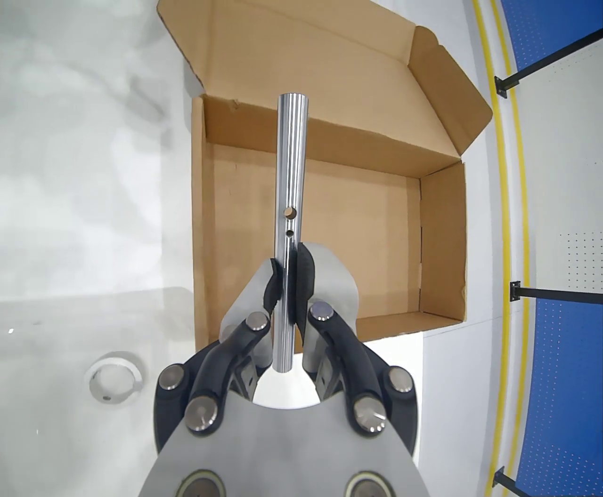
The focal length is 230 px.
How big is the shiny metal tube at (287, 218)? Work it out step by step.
Actual size ≈ 14.7 cm
Edges: (281, 372), (293, 92)
Size in pixels = √((293 - 281)² + (372 - 92)²) = 280 px
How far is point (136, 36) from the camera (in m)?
0.210
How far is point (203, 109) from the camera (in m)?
0.186
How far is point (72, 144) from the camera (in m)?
0.193
